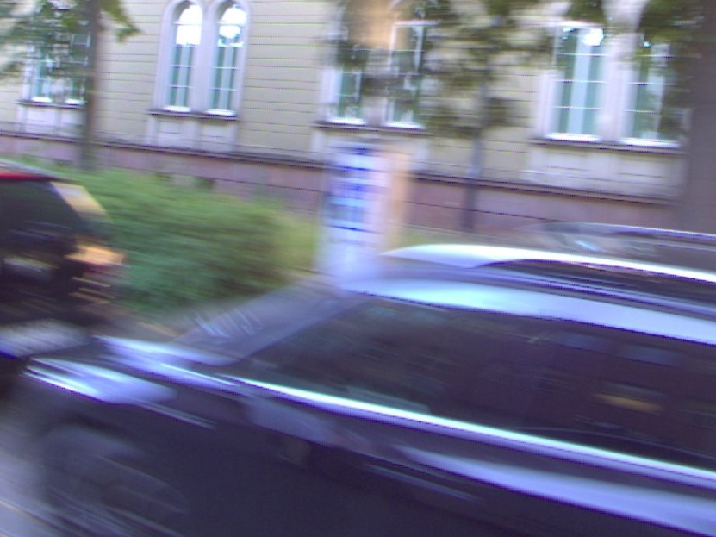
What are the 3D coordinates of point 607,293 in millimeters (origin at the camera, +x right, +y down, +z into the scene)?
(713, 69, 2372)

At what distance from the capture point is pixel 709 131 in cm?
588

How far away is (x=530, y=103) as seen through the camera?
1944 centimetres

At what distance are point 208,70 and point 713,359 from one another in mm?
24260

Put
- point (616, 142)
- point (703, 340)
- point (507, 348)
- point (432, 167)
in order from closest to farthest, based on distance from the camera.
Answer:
point (703, 340), point (507, 348), point (616, 142), point (432, 167)

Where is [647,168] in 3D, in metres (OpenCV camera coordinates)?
(6.29, -2.10, 17.94)

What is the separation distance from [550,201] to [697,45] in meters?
13.2

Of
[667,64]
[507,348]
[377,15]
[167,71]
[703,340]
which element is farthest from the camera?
[167,71]

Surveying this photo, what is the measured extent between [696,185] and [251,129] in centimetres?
1926

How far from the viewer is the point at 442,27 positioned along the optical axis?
7.87 metres

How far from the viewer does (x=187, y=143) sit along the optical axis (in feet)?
83.1

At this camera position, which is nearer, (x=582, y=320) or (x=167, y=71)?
(x=582, y=320)

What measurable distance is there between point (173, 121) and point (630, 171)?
14.0 metres

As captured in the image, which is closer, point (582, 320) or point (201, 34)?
point (582, 320)

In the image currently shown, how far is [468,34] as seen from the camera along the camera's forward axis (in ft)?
26.7

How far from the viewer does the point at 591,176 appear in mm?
18587

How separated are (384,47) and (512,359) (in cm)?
334

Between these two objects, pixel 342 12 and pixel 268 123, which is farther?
pixel 268 123

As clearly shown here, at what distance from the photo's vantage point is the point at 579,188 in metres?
18.7

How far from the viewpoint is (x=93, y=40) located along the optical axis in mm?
9903

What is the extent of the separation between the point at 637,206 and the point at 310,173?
8837mm

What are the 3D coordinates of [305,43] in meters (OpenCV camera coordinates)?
(-1.39, -5.91, 23.10)

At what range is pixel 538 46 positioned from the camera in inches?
391
